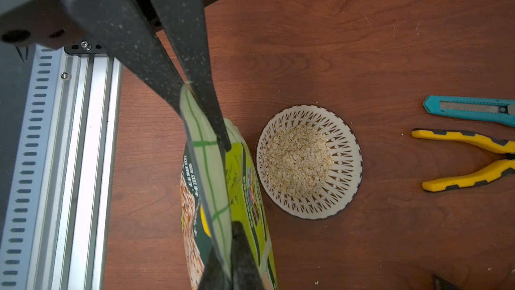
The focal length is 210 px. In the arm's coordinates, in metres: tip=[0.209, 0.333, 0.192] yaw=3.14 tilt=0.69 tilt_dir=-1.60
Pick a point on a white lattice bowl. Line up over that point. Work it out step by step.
White lattice bowl: at (317, 207)
Where the gripper would land: (229, 191)
Gap right in the picture ≈ 0.099 m
Gap up in the picture ≈ -0.012 m
Picture right, in the arm's axes = (cos(yaw), sin(yaw)) = (cos(3.14), sin(3.14)) = (-1.000, 0.002)
Picture up, in the arm's axes = (-sin(yaw), cos(yaw)) = (-0.002, -1.000)
Move = gap right × picture right + gap up × picture up = 0.099 × (-1.000, 0.002) + (-0.012) × (-0.002, -1.000) = (-0.099, 0.012) m
Goal = tip + move = (0.209, 0.333) + (-0.099, 0.012) = (0.110, 0.345) m
Distance to move = √((-0.099)² + 0.012²) = 0.100 m
Lined up before moving (within 0.02 m)? 0.100 ≥ 0.02, so no
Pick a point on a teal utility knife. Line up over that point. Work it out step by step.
Teal utility knife: at (439, 104)
Where the gripper would land: (229, 191)
Gap right in the picture ≈ 0.291 m
Gap up in the picture ≈ 0.108 m
Picture right, in the arm's axes = (cos(yaw), sin(yaw)) = (cos(3.14), sin(3.14)) = (-1.000, 0.002)
Picture up, in the arm's axes = (-sin(yaw), cos(yaw)) = (-0.002, -1.000)
Move = gap right × picture right + gap up × picture up = 0.291 × (-1.000, 0.002) + 0.108 × (-0.002, -1.000) = (-0.291, -0.107) m
Goal = tip + move = (0.209, 0.333) + (-0.291, -0.107) = (-0.082, 0.226) m
Distance to move = √((-0.291)² + (-0.107)²) = 0.310 m
Lined up before moving (within 0.02 m)? 0.310 ≥ 0.02, so no
